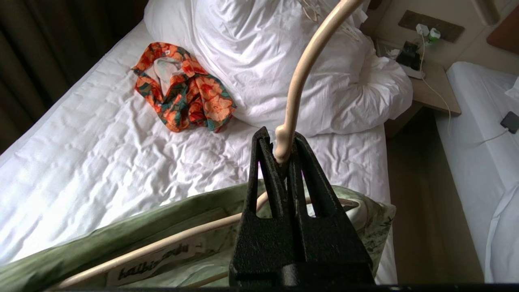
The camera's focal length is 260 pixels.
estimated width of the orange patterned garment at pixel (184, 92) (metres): 0.228
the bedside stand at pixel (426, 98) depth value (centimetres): 139.7
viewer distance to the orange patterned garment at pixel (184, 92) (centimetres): 85.4
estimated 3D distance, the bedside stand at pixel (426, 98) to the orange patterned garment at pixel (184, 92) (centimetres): 126.5
